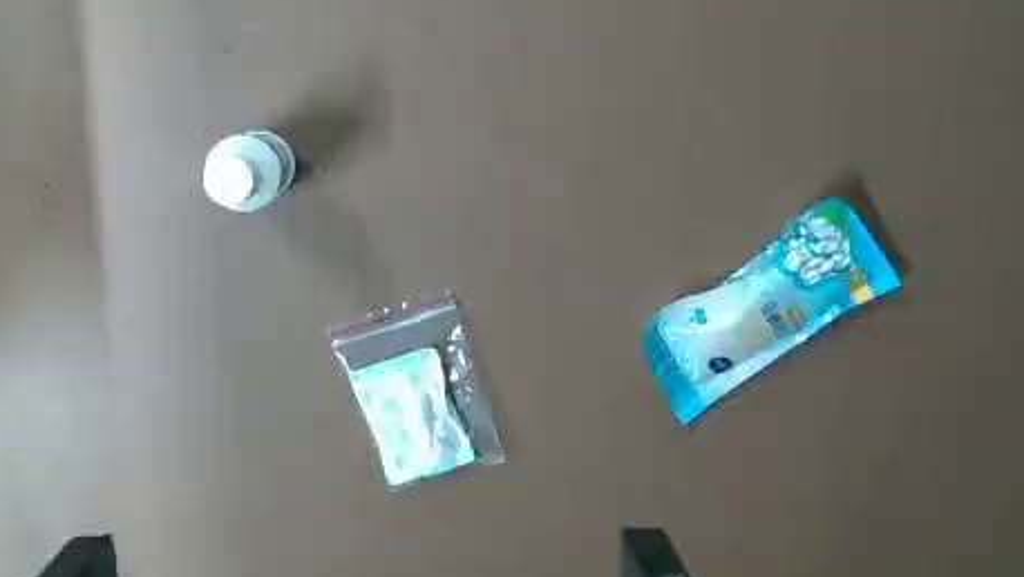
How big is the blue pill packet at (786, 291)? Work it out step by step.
True span ≈ 17.1 cm
Edge pixels: (655, 377), (871, 236)
Span in the image = √((871 − 655)² + (377 − 236)²) = 258 px
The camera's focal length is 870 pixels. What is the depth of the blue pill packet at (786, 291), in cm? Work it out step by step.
Depth = focal length × true span ÷ span in the image = 870 × 17.1 ÷ 258 = 57.7 cm
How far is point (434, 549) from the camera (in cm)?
62.7
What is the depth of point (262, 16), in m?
0.56
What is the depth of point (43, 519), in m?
0.63
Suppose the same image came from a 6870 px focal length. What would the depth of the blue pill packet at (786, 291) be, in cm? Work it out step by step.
Depth = focal length × true span ÷ span in the image = 6870 × 17.1 ÷ 258 = 455.3 cm
